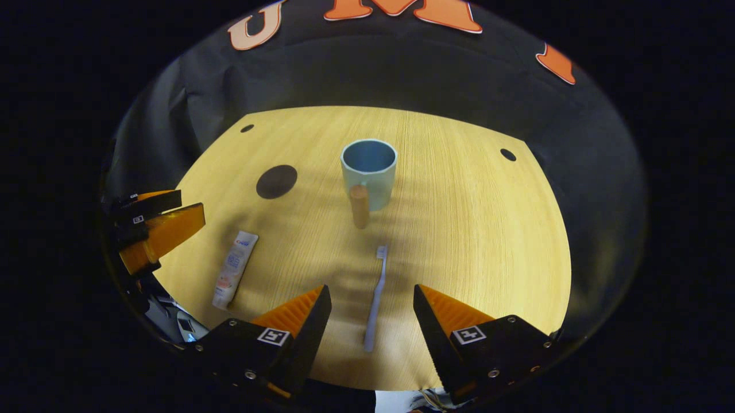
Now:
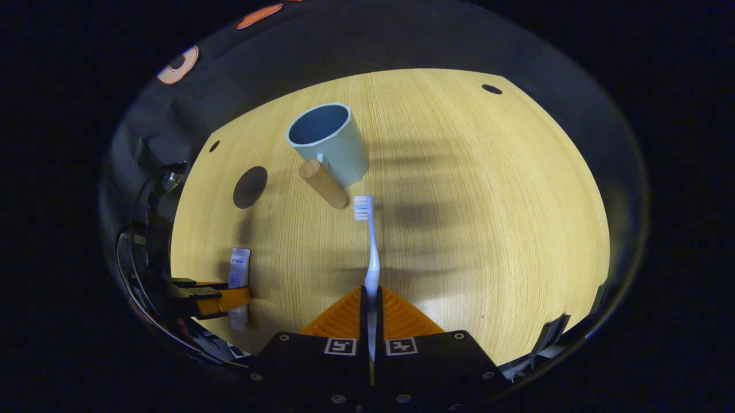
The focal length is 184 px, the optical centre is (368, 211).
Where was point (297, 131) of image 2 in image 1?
[351, 155]
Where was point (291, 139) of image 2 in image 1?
[345, 160]
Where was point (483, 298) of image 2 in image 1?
hidden
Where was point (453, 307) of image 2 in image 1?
hidden
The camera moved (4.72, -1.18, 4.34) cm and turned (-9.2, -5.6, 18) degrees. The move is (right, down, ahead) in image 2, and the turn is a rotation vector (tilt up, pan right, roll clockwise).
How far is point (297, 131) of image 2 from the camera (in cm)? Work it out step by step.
In image 1: (351, 155)
Lens distortion: too large to triangulate
Depth ~ 18.1 cm
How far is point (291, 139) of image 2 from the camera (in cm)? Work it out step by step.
In image 1: (345, 160)
Lens distortion: too large to triangulate
Depth ~ 17.0 cm
